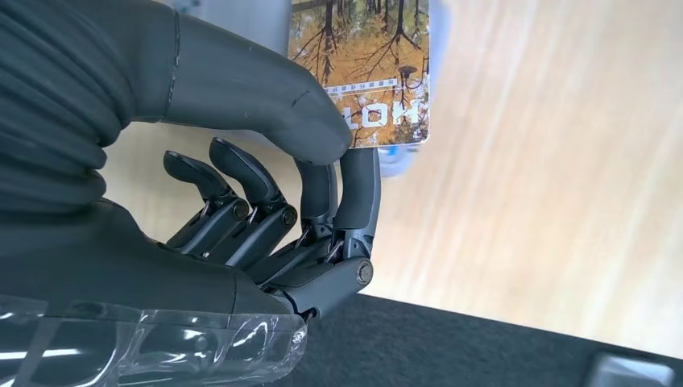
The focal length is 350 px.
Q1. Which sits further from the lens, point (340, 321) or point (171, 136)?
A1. point (340, 321)

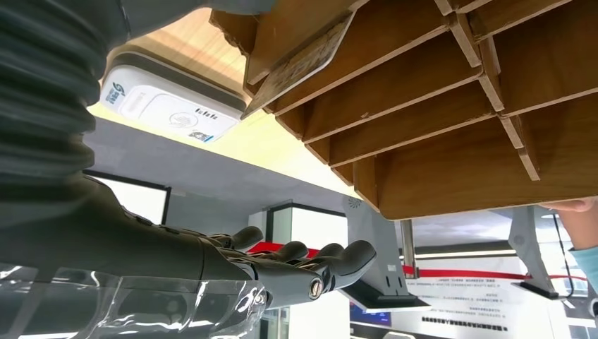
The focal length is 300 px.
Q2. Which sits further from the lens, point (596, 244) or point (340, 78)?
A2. point (596, 244)

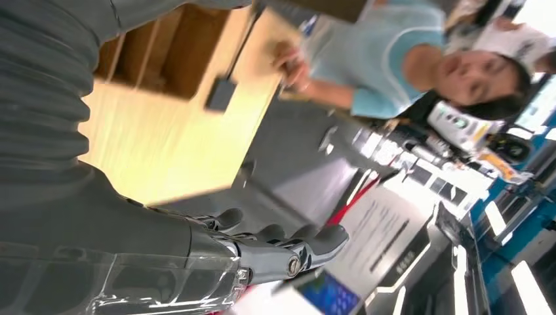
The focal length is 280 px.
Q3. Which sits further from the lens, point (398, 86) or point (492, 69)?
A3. point (398, 86)

